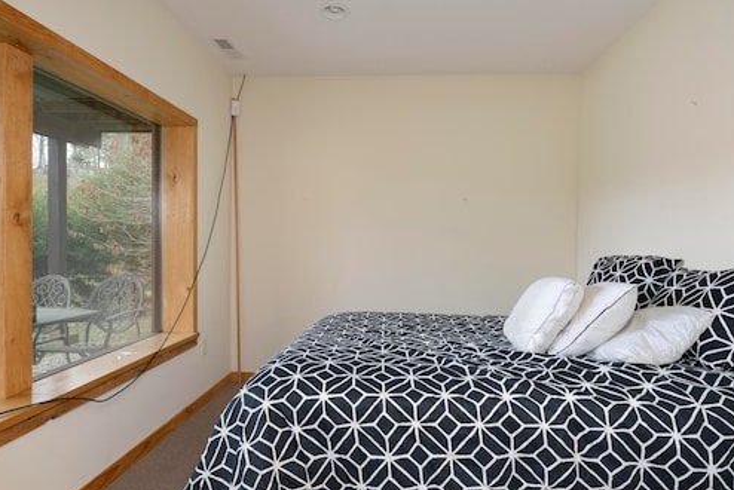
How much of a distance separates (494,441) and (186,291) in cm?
218

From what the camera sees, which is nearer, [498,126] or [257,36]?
[257,36]

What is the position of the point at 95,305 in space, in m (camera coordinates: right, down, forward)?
(-1.37, 0.30, 2.34)

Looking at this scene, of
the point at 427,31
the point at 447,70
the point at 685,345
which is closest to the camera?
the point at 685,345

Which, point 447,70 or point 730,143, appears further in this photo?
point 447,70

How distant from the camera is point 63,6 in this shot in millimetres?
1795

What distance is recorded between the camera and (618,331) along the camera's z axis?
69.1 inches

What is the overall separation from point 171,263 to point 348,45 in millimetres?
1800

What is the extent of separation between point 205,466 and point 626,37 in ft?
10.3

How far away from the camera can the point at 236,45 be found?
3.00 metres

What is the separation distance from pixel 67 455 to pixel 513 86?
3476 mm

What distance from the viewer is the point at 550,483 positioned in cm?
144

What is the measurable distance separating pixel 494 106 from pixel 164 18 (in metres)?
2.29

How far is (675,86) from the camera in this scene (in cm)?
228

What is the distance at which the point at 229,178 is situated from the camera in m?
3.55

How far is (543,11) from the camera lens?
2.49 meters

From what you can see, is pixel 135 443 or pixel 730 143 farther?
pixel 135 443

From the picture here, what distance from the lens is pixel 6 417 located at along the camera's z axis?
1.55 metres

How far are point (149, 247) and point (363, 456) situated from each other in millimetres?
2021

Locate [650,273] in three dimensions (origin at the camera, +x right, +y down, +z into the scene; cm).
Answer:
(135, 14, 216)

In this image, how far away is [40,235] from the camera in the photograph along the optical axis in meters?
1.96

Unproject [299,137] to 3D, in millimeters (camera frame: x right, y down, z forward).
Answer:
(-525, -840, 3576)

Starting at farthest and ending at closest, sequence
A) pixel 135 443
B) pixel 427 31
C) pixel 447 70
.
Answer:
pixel 447 70 > pixel 427 31 > pixel 135 443
